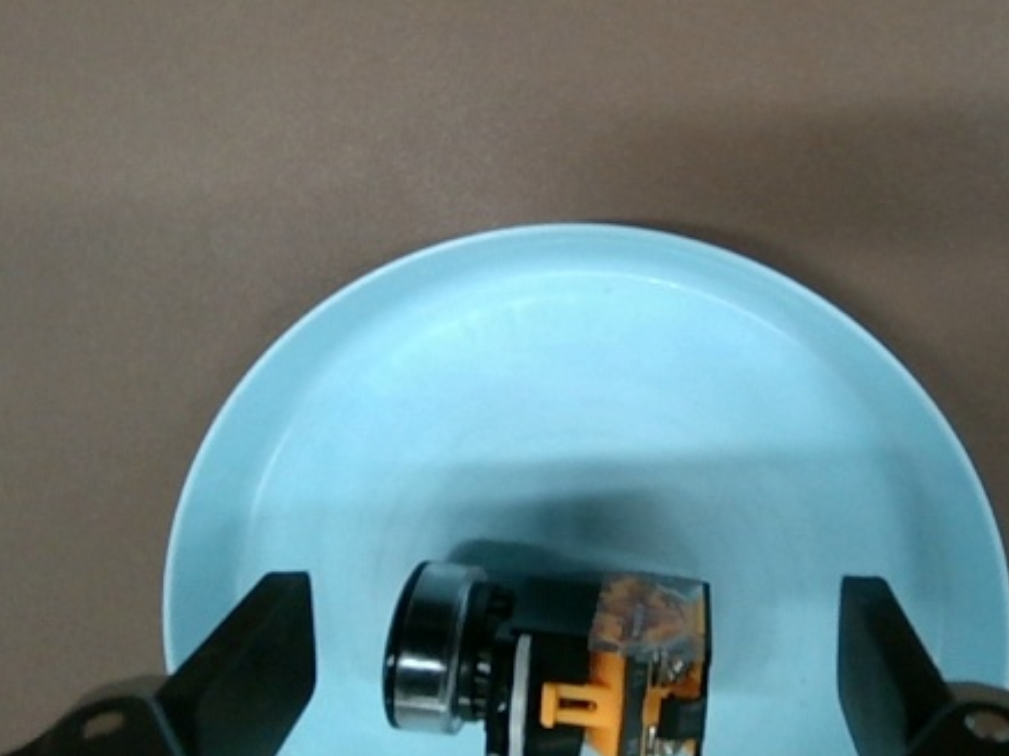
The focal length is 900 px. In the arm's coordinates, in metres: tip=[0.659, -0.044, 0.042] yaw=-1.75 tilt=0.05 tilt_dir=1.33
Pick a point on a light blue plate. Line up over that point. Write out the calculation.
Light blue plate: at (579, 346)
Where the gripper would land: (597, 537)
Error right in the picture: about -0.002 m
Error up in the picture: about 0.046 m
Picture right, in the arm's axes = (cos(yaw), sin(yaw)) = (cos(-1.75), sin(-1.75)) = (-0.178, -0.984)
Picture up, in the arm's axes = (-sin(yaw), cos(yaw)) = (0.984, -0.178)
Move = error right * picture right + error up * picture up = -0.002 * (-0.178, -0.984) + 0.046 * (0.984, -0.178) = (0.046, -0.006) m
Goal = tip + move = (0.659, -0.044) + (0.046, -0.006) = (0.705, -0.050) m
Distance to move = sqrt(0.046^2 + (-0.006)^2) = 0.046 m
Lined up already (within 0.02 m)? 0.046 >= 0.02, so no
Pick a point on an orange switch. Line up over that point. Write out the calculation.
Orange switch: at (556, 676)
Where the gripper would land: (597, 537)
Error right in the picture: about -0.006 m
Error up in the picture: about -0.017 m
Picture right, in the arm's axes = (cos(yaw), sin(yaw)) = (cos(-1.75), sin(-1.75)) = (-0.178, -0.984)
Picture up, in the arm's axes = (-sin(yaw), cos(yaw)) = (0.984, -0.178)
Move = error right * picture right + error up * picture up = -0.006 * (-0.178, -0.984) + (-0.017) * (0.984, -0.178) = (-0.016, 0.009) m
Goal = tip + move = (0.659, -0.044) + (-0.016, 0.009) = (0.643, -0.035) m
Distance to move = sqrt((-0.016)^2 + 0.009^2) = 0.018 m
Lined up already (within 0.02 m)? 0.018 < 0.02, so yes
